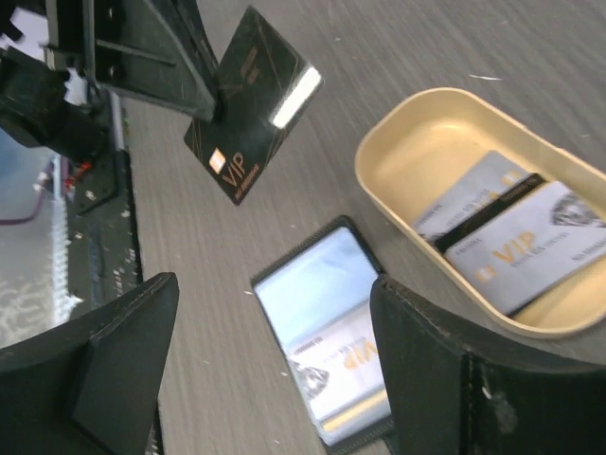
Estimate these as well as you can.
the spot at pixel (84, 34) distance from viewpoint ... 21.6cm
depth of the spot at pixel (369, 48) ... 41.1cm
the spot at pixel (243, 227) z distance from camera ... 39.5cm
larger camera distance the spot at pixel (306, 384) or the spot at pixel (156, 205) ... the spot at pixel (156, 205)
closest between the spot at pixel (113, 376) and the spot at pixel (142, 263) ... the spot at pixel (113, 376)
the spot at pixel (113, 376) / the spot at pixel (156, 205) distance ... 39.1cm
